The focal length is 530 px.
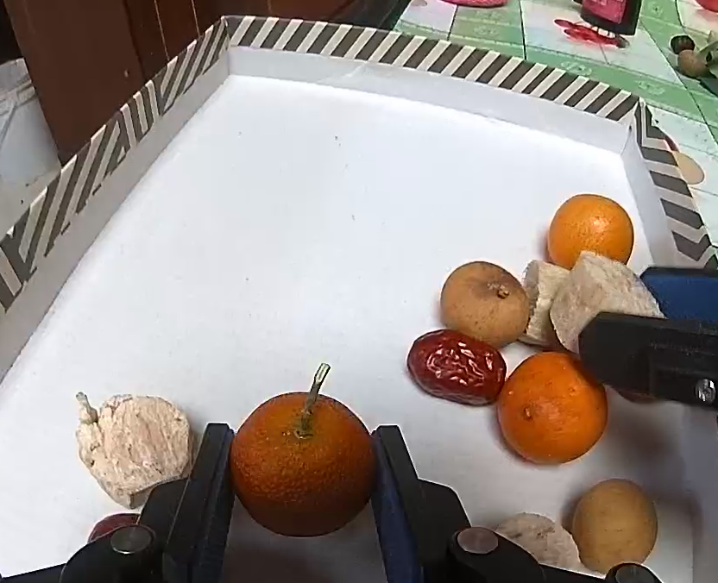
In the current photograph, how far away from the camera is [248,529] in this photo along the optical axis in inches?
4.79

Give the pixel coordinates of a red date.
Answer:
(456, 367)

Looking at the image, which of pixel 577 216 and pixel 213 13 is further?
pixel 213 13

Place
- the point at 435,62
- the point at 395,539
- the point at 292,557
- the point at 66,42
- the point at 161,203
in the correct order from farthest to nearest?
the point at 66,42 > the point at 435,62 > the point at 161,203 > the point at 292,557 > the point at 395,539

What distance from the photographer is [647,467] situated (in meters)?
0.138

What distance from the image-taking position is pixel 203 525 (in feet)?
0.267

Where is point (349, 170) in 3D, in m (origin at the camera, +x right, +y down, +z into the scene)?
(-0.004, -0.051, 0.221)

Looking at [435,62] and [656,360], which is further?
[435,62]

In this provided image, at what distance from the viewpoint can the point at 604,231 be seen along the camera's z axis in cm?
17.1

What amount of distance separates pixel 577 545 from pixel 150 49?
4.769 feet

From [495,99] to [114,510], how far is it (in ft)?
0.799

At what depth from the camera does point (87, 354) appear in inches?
5.86

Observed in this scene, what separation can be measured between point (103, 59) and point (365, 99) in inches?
50.91

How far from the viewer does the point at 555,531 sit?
0.110 metres

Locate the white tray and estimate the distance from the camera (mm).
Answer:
(307, 184), 212 mm

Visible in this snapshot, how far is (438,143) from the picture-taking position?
0.793 ft

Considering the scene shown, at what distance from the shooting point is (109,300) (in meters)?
0.164

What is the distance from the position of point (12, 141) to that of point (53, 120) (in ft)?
0.591

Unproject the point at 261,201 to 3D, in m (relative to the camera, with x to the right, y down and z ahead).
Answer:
(-0.038, -0.035, 0.203)

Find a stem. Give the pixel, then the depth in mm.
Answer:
[306, 412], 102 mm
